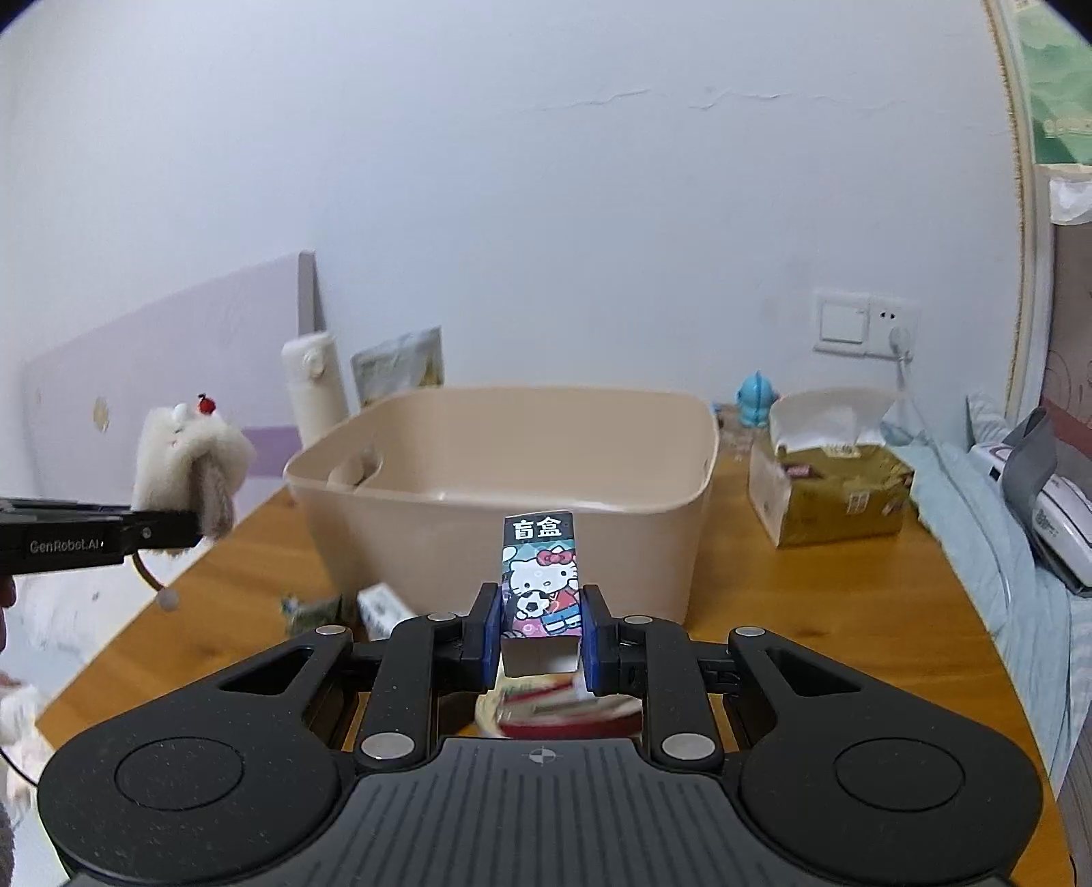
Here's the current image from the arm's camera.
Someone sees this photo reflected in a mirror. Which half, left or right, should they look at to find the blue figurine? Left.
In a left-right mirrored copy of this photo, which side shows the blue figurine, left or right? Left.
